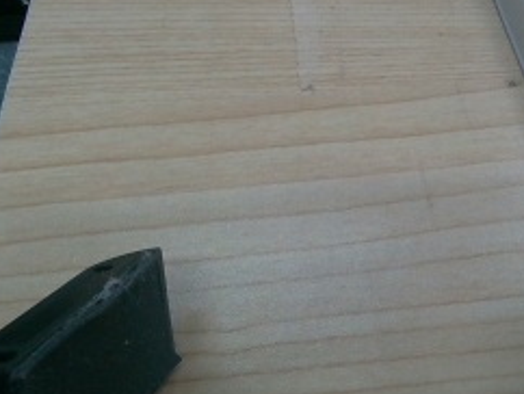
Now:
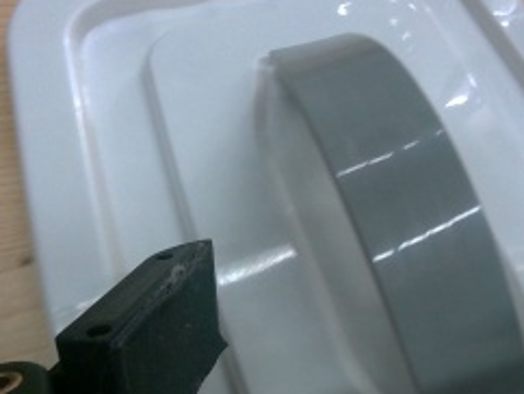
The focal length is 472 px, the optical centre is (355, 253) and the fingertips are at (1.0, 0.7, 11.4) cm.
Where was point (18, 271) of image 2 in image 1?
[508, 90]
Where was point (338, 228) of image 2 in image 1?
out of view
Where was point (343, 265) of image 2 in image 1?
out of view
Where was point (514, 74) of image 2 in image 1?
out of view
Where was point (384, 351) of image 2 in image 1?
out of view
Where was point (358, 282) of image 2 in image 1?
out of view
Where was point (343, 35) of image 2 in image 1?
out of view
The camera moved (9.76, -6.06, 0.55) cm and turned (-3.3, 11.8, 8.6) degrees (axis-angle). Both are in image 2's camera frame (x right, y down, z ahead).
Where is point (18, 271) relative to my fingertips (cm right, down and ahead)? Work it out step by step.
In image 1: (508, 90)
Lens distortion: small
Corrected for the turn = (508, 90) rotated by (3.3, -11.8, -8.6) degrees = (381, 52)
Parallax in x = 381 - 18 = 363 px
Pixels from centre = 381 - 355 = 26 px
Depth = (focal length * move right - pixels from centre * move ahead) / parallax = (472 * 9.76 - 26 * 0.55) / 363 = (4606.72 - 14.3) / 363 = 4592.42 / 363 = 12.7 cm
Right of the camera = (x - centre x) * depth / focal length = (18 - 355) * 12.7 / 472 = -9.1 cm
Down from the camera = (y - centre y) * depth / focal length = (271 - 253) * 12.7 / 472 = 0.5 cm
Offset = (right, down, depth) - fingertips = (-9.1, 0.5, 12.7) - (1.0, 0.7, 11.4) = (-10.1, -0.2, 1.3) cm
Between the fingers? no
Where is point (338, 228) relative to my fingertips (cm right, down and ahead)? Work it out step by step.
In image 1: out of view, so can't triangulate
Depth: about 13.3 cm
Right of the camera = (x - centre x) * depth / focal length = (338 - 355) * 13.3 / 472 = -0.5 cm
Down from the camera = (y - centre y) * depth / focal length = (228 - 253) * 13.3 / 472 = -0.7 cm
Offset = (right, down, depth) - fingertips = (-0.5, -0.7, 13.3) - (1.0, 0.7, 11.4) = (-1.5, -1.4, 1.9) cm
Between the fingers? no
